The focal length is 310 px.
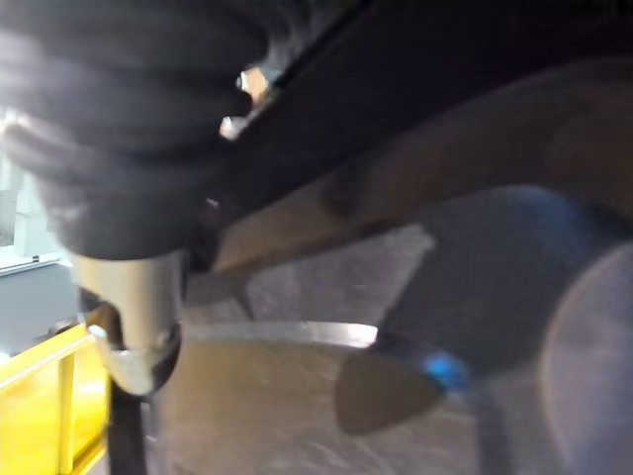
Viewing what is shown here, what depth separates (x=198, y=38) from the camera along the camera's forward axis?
0.093 m

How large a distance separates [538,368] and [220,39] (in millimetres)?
169

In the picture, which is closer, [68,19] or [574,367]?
[68,19]

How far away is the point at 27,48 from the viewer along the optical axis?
0.281ft

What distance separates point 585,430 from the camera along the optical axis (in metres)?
0.117

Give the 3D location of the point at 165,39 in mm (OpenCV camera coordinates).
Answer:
(-39, -61, 89)

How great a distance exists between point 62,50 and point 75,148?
28 mm

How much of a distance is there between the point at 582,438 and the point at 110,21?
212mm

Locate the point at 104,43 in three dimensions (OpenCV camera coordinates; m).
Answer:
(-0.055, -0.058, 0.087)

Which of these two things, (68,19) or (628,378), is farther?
(628,378)

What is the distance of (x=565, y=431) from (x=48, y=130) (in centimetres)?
21.5

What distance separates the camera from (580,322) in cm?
11.7

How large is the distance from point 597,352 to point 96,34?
0.637 ft

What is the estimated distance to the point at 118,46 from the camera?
8.8 cm

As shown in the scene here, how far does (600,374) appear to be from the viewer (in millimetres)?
113

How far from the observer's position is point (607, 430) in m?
0.111

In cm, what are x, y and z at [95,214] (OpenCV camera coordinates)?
(-7.4, -1.3, 11.1)

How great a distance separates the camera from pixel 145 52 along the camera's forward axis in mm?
90

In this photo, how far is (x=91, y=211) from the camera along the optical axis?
11.0 centimetres
